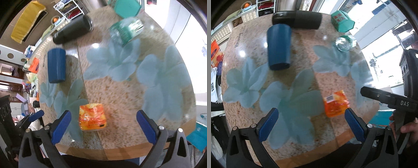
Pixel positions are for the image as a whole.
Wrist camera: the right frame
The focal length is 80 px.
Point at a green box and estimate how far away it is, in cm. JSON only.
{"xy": [342, 22], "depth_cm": 25.1}
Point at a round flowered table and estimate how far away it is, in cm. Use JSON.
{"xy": [249, 54], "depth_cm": 17.7}
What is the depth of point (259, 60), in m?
0.18
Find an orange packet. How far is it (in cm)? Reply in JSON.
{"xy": [335, 103], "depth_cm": 17.1}
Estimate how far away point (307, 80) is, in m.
0.22
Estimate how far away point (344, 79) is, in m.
0.26
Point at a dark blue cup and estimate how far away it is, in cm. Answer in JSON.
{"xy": [278, 46], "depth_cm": 15.2}
